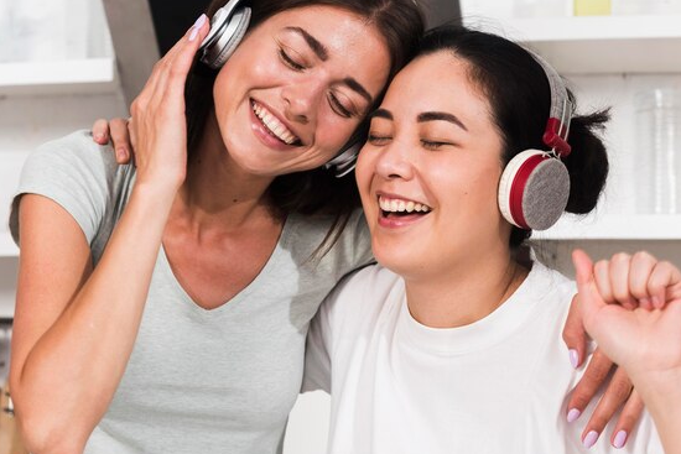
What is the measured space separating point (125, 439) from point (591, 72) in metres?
1.23

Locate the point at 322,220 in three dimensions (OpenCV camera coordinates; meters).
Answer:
(-0.03, -0.01, 1.42)

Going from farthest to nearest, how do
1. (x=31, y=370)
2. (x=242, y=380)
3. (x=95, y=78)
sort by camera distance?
(x=95, y=78)
(x=242, y=380)
(x=31, y=370)

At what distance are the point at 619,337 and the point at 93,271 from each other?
613mm

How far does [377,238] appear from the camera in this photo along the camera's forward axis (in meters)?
1.17

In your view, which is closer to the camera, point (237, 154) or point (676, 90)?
point (237, 154)

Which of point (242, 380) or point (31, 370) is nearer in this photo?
point (31, 370)

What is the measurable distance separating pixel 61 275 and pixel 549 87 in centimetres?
65

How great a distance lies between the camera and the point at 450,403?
119 cm

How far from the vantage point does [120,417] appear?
1.31 metres

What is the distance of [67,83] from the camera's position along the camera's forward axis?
193cm

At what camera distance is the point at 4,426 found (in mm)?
2052

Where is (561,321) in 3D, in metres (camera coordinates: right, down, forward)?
(0.26, 0.11, 1.15)

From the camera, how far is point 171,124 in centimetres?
120

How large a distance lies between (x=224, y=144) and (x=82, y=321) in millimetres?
336

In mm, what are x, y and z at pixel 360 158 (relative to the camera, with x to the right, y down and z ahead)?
(26, -86, 1219)

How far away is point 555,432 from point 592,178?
1.24 feet

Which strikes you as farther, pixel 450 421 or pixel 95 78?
pixel 95 78

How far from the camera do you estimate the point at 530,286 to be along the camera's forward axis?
1209 mm

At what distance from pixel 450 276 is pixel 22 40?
1.35 m

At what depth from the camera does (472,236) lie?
1.17 meters

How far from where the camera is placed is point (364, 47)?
123 centimetres

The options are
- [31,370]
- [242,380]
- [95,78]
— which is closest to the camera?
[31,370]
